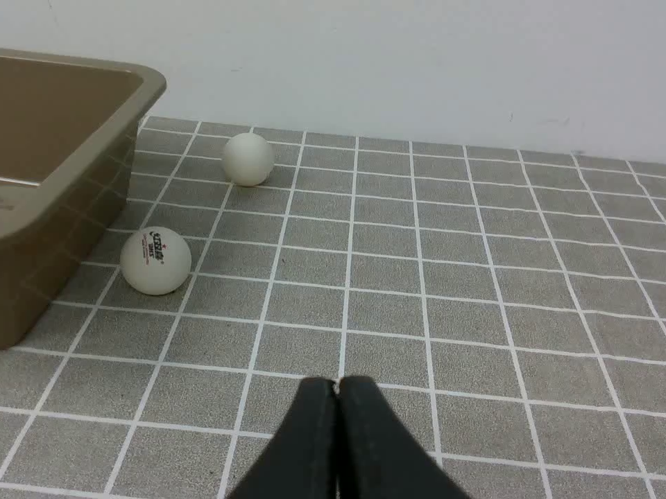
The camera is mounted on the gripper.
1. closer one? the spot at pixel x=45, y=461 / the spot at pixel x=603, y=57
Tell me briefly.
Pretty sure it's the spot at pixel x=45, y=461.
